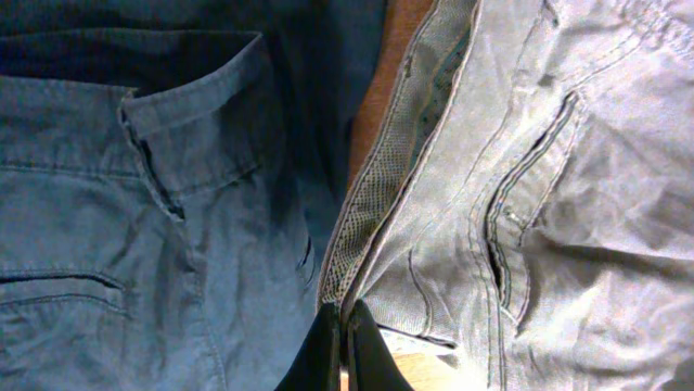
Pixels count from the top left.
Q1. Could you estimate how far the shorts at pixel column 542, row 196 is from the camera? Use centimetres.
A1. The depth is 16.6cm.

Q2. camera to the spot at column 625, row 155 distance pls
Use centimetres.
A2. Depth: 16.7cm.

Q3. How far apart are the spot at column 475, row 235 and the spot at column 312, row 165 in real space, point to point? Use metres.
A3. I'd say 0.089m.

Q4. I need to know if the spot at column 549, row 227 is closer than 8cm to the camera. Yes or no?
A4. No.

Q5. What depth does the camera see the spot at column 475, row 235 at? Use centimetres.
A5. 16.1cm from the camera.

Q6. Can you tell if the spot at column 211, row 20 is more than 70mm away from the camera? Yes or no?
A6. Yes.

